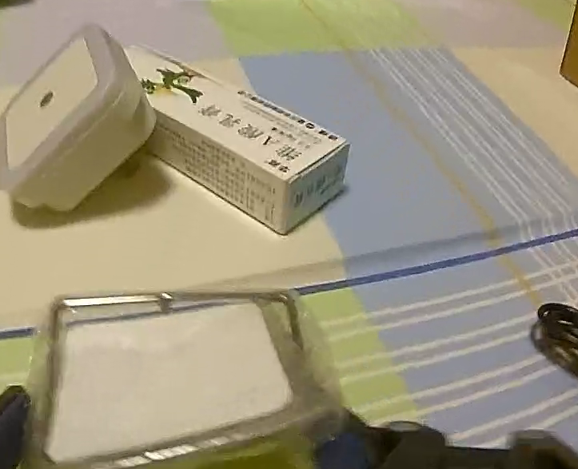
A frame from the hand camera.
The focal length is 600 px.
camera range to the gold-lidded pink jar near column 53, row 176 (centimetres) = Can't see any gold-lidded pink jar.
the checked tablecloth near column 413, row 127 depth (from camera) (centimetres) = 28.6
farther from lens, pixel column 540, row 406 or pixel column 133, row 37 = pixel column 133, row 37
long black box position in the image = Long black box not found.
line length pixel column 189, row 5 to pixel column 94, row 342 (centimetres) = 30.5
